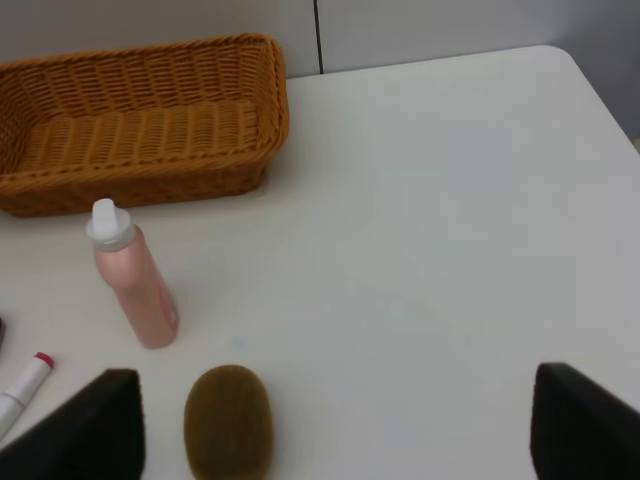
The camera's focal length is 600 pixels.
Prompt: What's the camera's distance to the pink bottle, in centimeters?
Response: It's 37.3 centimeters away.

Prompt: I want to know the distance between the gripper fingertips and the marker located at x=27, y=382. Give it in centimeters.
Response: About 37.4 centimeters from the marker located at x=27, y=382.

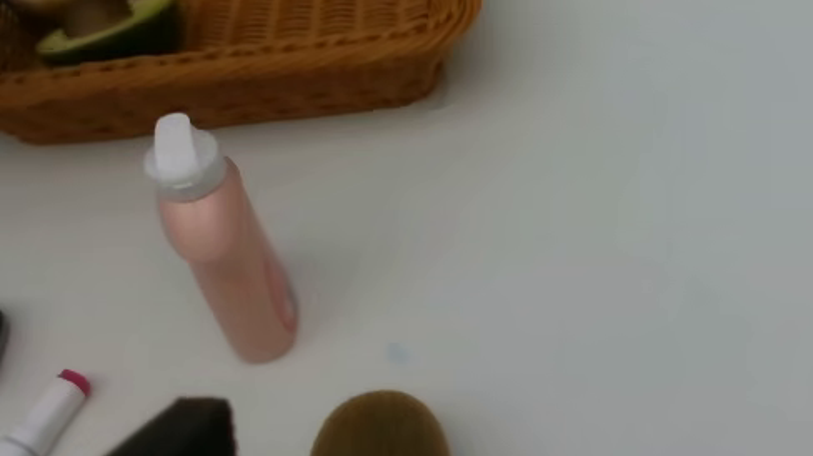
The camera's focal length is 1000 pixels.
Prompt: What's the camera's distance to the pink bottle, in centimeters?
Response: It's 37.6 centimeters away.

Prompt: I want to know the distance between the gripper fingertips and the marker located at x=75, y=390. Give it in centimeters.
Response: About 37.5 centimeters from the marker located at x=75, y=390.

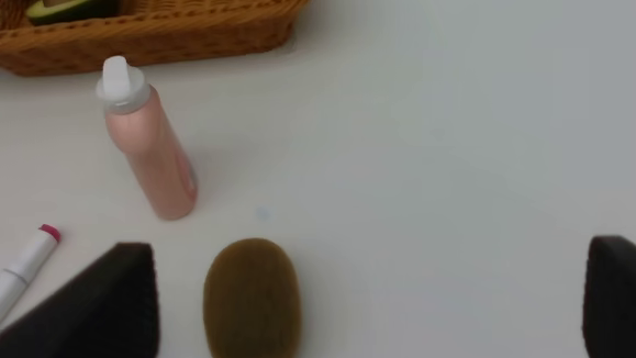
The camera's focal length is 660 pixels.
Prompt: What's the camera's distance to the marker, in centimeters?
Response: It's 42.7 centimeters away.

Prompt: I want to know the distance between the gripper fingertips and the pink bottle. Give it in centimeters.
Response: About 28.4 centimeters from the pink bottle.

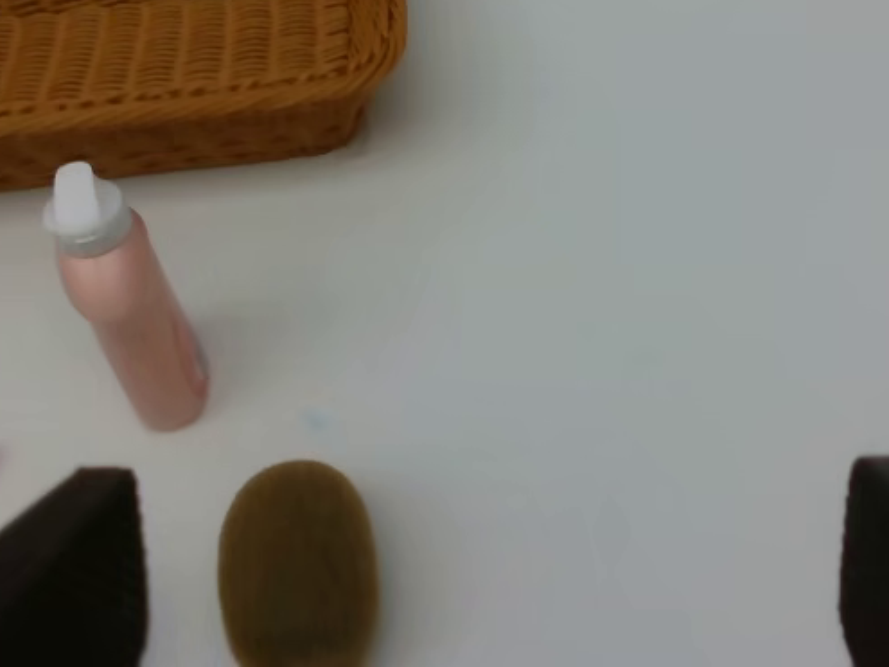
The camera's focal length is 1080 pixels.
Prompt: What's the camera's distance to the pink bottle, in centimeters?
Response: It's 37.6 centimeters away.

